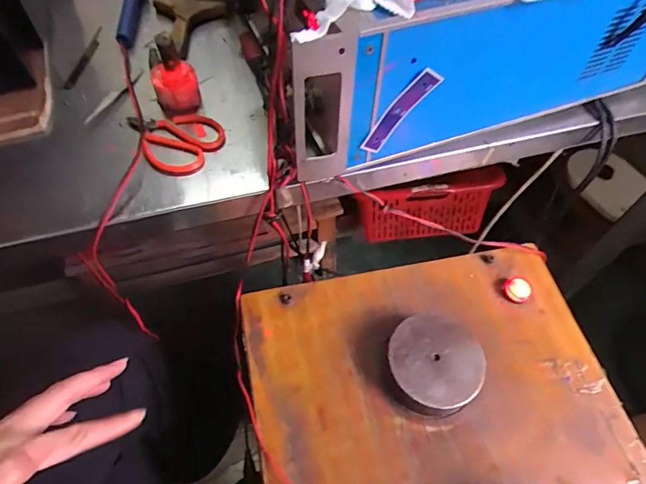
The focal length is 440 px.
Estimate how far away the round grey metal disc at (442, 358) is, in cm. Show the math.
Edges: (436, 314), (436, 415)
True size: about 10.0 cm
Size in pixels = 415 - 314 = 101 px
Distance from the camera = focal length * true size / size in pixels = 440 * 10.0 / 101 = 43.6 cm
